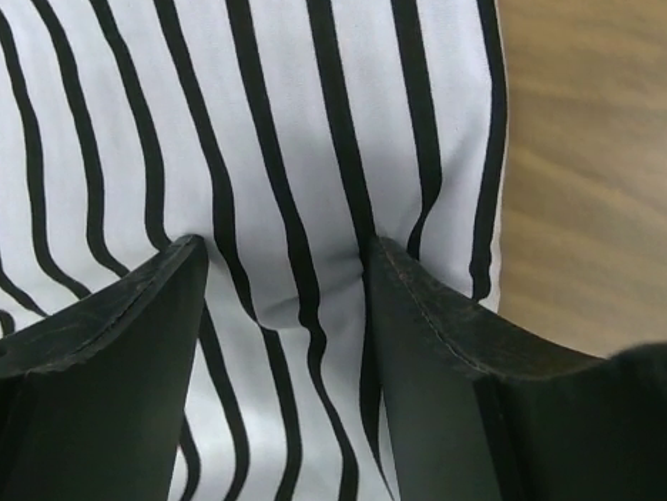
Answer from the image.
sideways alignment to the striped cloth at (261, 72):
left: 0.2 in
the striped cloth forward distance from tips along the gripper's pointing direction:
1.3 in
